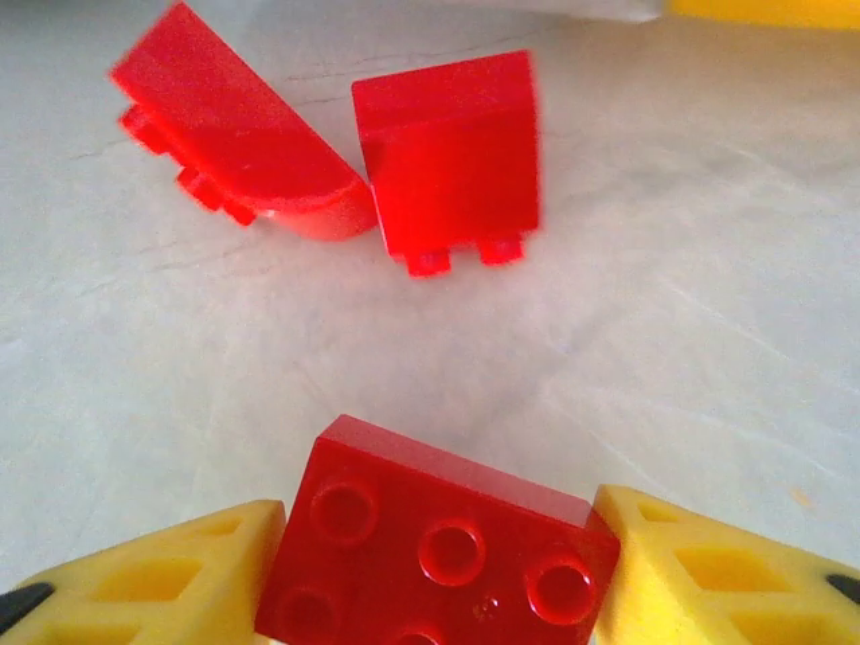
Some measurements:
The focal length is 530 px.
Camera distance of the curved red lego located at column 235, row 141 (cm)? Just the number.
9.2
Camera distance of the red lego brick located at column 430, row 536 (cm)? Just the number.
7.3
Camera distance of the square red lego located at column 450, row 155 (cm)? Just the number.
9.2
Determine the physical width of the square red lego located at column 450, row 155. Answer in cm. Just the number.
3.1
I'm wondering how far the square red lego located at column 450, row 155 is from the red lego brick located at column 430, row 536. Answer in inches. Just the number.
2.4
